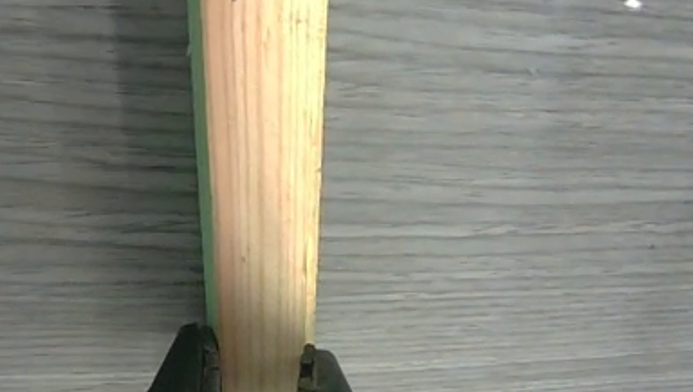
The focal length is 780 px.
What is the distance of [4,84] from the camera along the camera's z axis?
0.386ft

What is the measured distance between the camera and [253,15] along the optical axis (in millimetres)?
106

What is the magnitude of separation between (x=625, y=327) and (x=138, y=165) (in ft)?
0.413

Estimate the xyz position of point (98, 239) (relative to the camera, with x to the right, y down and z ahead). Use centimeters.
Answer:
(-4.4, 0.8, 13.6)

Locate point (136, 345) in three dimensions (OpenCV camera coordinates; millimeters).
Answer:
(-42, 30, 151)

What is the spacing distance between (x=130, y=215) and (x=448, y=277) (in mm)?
69

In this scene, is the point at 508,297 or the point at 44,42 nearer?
the point at 44,42

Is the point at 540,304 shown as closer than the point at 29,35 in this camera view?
No

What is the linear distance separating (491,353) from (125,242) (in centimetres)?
9.1

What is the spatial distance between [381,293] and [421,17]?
0.192 feet

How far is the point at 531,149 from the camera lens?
15.5cm

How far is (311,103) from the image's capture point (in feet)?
0.377

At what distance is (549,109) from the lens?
152 mm

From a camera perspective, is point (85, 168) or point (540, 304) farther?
point (540, 304)

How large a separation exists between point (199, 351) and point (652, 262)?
110 mm

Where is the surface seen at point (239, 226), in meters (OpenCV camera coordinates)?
(-0.017, 0.005, 0.120)

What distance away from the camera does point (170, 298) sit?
147 mm

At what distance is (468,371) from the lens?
0.185m

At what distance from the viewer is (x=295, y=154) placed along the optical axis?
11.6cm

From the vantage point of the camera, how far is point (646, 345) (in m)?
0.200

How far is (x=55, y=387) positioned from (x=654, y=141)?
131 millimetres

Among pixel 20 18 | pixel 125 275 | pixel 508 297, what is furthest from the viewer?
pixel 508 297

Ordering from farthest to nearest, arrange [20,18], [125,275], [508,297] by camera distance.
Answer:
[508,297]
[125,275]
[20,18]
